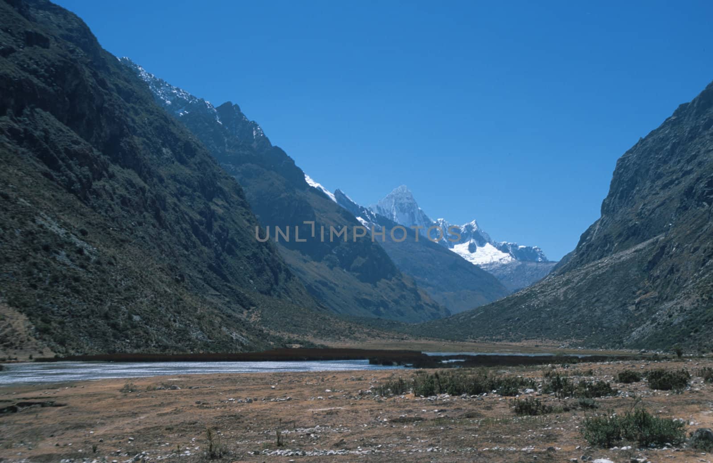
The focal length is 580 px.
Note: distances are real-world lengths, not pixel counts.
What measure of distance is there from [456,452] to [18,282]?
78.6 meters

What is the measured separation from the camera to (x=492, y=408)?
89.8 ft

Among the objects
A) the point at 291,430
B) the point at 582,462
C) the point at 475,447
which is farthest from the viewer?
the point at 291,430

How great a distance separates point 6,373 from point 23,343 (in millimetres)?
22756

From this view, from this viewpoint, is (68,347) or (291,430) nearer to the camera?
(291,430)

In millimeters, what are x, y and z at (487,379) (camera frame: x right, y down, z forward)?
(8083, 9157, 35812)

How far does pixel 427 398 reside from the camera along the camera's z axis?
32.3m

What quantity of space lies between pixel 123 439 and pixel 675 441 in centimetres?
2087

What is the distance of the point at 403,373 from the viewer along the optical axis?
53.5 metres

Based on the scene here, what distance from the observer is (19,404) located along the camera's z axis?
32.3m

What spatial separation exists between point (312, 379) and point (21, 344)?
1648 inches

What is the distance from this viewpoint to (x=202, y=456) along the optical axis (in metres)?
20.6

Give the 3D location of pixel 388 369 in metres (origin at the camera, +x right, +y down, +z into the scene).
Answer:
(3.86, 16.71, 70.19)

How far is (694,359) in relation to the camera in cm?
4866

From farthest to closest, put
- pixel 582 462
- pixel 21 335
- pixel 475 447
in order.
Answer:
pixel 21 335, pixel 475 447, pixel 582 462

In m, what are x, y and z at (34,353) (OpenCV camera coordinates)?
(-38.72, 14.66, 69.69)

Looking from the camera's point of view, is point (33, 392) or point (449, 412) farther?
point (33, 392)

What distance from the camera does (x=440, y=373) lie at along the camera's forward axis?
46719mm

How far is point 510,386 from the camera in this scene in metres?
32.0

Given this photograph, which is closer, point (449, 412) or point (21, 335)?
point (449, 412)

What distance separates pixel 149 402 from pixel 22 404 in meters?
6.70

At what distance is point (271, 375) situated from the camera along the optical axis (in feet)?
182

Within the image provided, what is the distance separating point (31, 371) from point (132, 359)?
24770 mm
